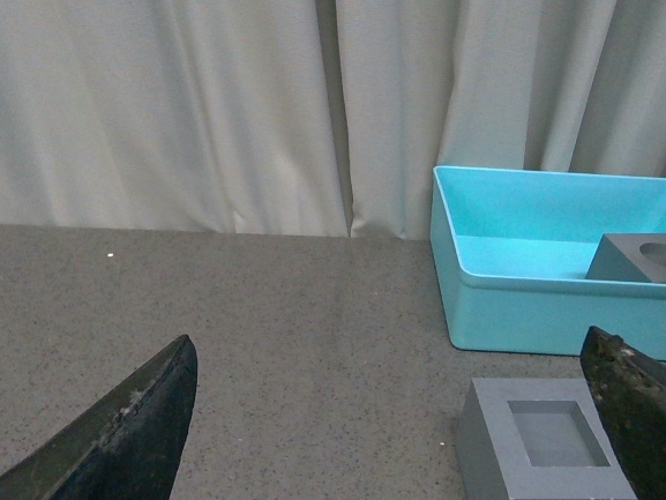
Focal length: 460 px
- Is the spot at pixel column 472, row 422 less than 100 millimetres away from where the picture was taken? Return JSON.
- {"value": false}
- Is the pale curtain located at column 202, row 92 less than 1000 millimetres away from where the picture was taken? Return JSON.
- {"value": true}
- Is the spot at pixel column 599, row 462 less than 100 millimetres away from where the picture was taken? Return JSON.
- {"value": false}
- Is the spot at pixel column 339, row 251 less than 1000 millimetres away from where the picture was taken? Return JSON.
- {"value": true}
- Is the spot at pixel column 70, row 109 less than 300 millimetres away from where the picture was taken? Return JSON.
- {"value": false}
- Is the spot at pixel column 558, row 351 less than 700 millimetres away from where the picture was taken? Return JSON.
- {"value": true}
